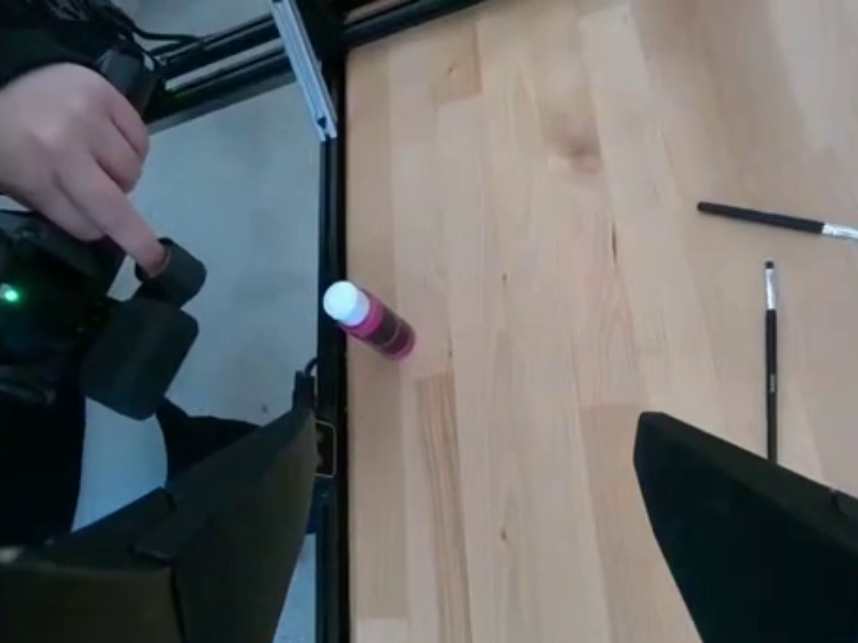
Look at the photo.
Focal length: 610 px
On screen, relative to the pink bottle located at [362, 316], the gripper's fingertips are lower.
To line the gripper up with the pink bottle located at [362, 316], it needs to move 2.2 in to the left.
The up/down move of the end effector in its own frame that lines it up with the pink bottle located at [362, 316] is 3.4 in down.
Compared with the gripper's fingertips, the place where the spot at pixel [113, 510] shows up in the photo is lower.
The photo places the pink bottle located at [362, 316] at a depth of 17.2 in.
